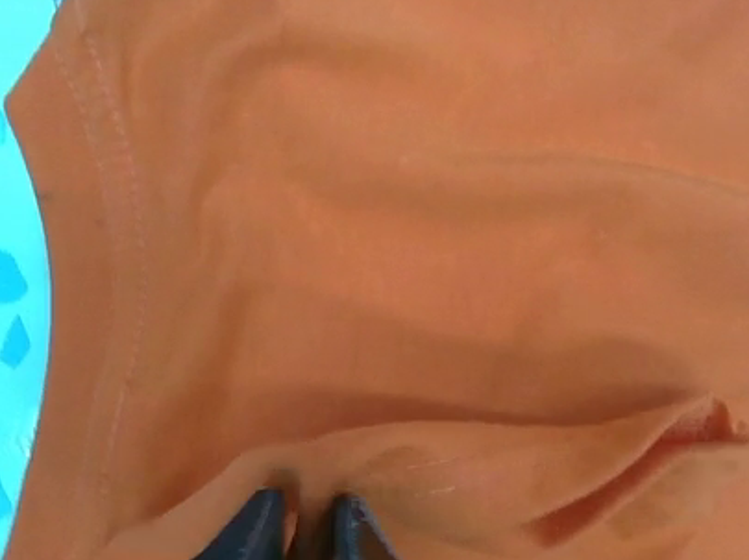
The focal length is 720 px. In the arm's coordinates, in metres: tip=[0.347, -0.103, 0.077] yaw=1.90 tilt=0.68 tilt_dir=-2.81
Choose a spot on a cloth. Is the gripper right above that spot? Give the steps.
Cloth: at (524, 243)
Where the gripper would land: (315, 448)
Offset right in the image ≈ 0.058 m
Offset up in the image ≈ 0.056 m
Image right, in the arm's axes = (cos(yaw), sin(yaw)) = (cos(1.90), sin(1.90)) = (-0.323, 0.946)
Image up, in the arm's axes = (-sin(yaw), cos(yaw)) = (-0.946, -0.323)
Move = offset right × image right + offset up × image up = 0.058 × (-0.323, 0.946) + 0.056 × (-0.946, -0.323) = (-0.072, 0.037) m
Target = tip + move = (0.347, -0.103) + (-0.072, 0.037) = (0.275, -0.066) m
Length of the move = √((-0.072)² + 0.037²) = 0.081 m
Lined up (within 0.02 m)? 0.081 ≥ 0.02, so no
